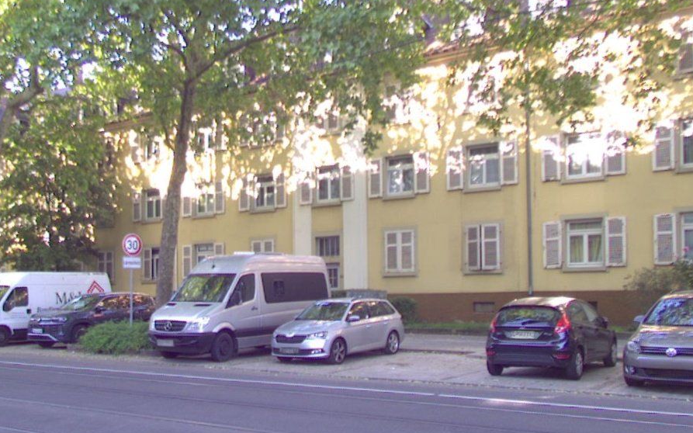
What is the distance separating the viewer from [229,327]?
59.5 feet

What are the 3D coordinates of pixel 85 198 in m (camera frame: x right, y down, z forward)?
(-12.10, -0.85, 34.84)

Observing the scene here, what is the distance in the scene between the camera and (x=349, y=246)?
3179cm

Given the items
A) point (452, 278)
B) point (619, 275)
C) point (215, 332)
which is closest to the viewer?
point (215, 332)

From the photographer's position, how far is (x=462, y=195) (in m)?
29.6

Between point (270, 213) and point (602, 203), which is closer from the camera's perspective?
point (602, 203)

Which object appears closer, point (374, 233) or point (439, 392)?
point (439, 392)

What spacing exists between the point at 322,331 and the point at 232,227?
18.6 meters

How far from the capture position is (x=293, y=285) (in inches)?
817

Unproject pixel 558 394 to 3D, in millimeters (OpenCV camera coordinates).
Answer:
(3315, 2751, 12633)

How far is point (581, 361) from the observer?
575 inches

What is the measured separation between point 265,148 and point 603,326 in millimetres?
20910

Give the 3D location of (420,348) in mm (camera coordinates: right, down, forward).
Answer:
(1955, 3460, 21143)

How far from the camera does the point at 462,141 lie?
29.8m

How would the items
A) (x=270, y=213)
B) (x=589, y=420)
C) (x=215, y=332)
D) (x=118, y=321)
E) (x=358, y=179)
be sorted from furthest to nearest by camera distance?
(x=270, y=213), (x=358, y=179), (x=118, y=321), (x=215, y=332), (x=589, y=420)

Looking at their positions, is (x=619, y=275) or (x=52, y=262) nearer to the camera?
(x=619, y=275)

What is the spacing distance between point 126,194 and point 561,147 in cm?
2164

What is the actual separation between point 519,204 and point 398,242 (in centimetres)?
481

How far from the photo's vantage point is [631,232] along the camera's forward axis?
26.6 meters

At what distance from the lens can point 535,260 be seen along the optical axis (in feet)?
91.9

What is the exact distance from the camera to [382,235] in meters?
31.1

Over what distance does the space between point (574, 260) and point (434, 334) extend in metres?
5.91

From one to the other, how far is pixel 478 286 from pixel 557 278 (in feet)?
9.29
